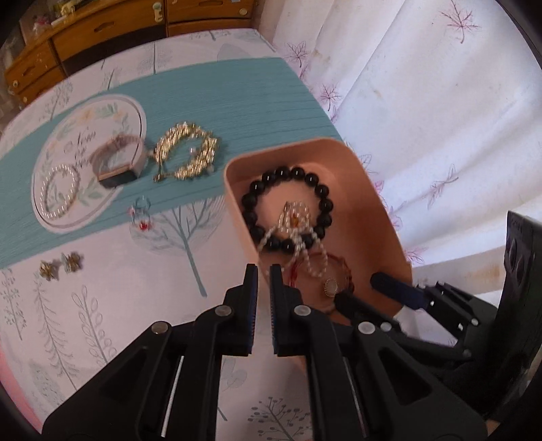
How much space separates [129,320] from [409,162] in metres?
0.45

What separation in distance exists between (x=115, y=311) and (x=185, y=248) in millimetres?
97

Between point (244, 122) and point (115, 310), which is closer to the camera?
point (115, 310)

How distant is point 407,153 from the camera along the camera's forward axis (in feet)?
0.94

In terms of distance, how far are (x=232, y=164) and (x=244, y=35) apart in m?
0.35

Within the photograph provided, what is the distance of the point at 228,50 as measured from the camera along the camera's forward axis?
274 mm

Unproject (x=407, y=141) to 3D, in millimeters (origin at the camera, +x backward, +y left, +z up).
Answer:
(-273, -238, 120)

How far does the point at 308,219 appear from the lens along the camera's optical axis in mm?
196

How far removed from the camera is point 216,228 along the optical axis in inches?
7.22

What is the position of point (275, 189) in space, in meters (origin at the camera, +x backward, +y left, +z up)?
(-0.202, -0.010, 0.023)

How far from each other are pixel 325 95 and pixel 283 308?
50.5 cm

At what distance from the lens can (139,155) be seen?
175 mm

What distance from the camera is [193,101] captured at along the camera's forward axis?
224 mm

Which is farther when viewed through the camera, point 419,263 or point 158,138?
point 419,263

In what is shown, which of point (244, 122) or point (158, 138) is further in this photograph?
point (244, 122)

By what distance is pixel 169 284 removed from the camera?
0.525 ft

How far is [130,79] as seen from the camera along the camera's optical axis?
22.2 centimetres

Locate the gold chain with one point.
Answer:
[186,151]
